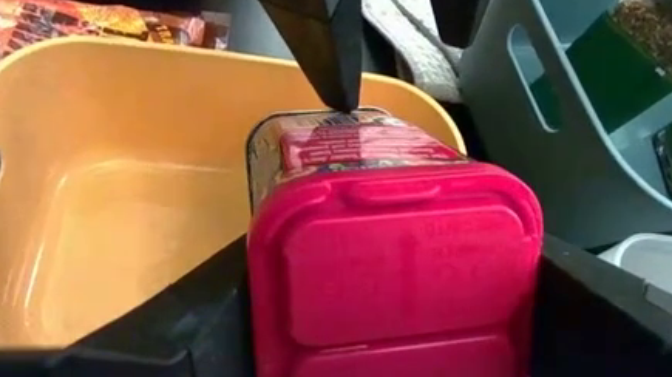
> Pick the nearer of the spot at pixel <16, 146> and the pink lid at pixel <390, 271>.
the pink lid at pixel <390, 271>
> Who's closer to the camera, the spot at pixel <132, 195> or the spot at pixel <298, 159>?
the spot at pixel <298, 159>
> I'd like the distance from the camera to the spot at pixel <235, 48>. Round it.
10 inches
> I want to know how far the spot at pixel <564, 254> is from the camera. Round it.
3 inches
